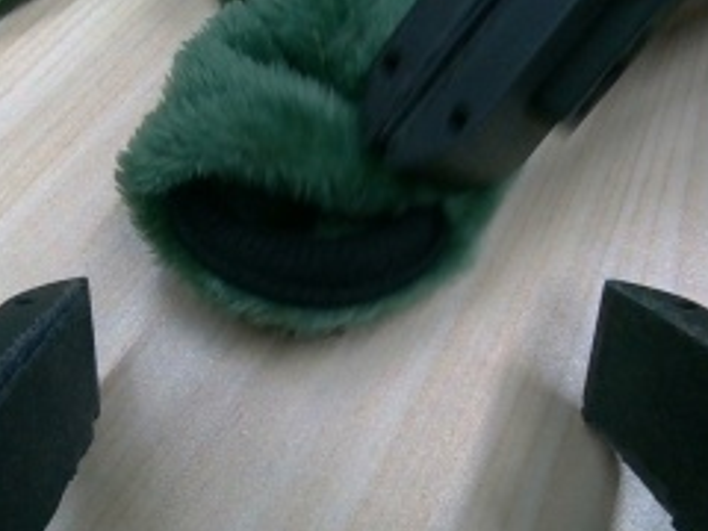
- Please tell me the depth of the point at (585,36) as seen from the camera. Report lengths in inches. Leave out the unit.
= 3.3
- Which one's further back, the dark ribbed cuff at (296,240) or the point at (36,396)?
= dark ribbed cuff at (296,240)
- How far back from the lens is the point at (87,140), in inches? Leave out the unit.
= 4.9
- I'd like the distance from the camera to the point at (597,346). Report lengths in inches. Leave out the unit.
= 3.6
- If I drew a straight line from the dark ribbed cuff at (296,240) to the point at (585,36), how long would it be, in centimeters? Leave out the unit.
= 4.7
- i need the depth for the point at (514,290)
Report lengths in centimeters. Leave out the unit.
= 11.7
